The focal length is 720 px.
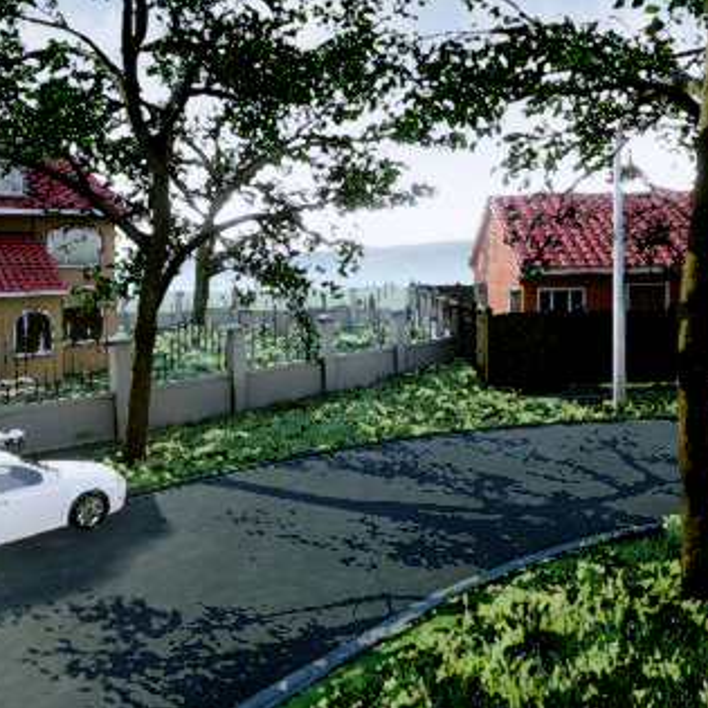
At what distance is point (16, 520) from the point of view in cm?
1161

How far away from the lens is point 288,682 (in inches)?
320

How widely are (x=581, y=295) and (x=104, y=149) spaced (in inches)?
832

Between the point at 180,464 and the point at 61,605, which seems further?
the point at 180,464

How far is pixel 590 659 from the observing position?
7832 millimetres

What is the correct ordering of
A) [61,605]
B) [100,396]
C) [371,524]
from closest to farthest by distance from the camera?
[61,605]
[371,524]
[100,396]

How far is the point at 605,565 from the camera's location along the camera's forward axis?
35.7 feet

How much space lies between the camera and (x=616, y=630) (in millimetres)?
8460

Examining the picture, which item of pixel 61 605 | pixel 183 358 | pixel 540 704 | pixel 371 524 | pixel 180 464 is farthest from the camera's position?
pixel 183 358

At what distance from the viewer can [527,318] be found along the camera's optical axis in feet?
76.8

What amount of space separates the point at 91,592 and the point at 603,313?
18.3 meters

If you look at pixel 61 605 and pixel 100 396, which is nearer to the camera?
pixel 61 605

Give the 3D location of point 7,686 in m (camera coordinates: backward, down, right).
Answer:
(-8.07, 3.50, -3.71)

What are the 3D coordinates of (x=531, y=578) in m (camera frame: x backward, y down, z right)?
(-10.10, 2.96, 2.38)

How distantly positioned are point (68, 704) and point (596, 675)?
537 centimetres

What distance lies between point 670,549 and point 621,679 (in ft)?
13.9

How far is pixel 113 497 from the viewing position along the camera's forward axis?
1284 cm

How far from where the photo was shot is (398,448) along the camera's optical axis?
1729 centimetres

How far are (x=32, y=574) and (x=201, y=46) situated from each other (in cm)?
1053

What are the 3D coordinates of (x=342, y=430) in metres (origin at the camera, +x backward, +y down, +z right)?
(-18.71, 1.85, -0.31)

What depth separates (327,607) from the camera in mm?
9665

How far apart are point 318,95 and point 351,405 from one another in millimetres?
9678

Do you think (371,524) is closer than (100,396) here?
Yes
